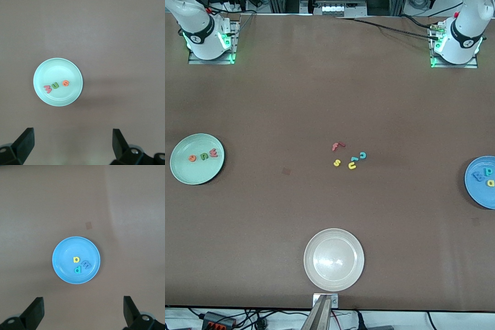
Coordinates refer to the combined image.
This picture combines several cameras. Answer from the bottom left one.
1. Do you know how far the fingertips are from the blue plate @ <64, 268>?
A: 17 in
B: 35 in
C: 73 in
A
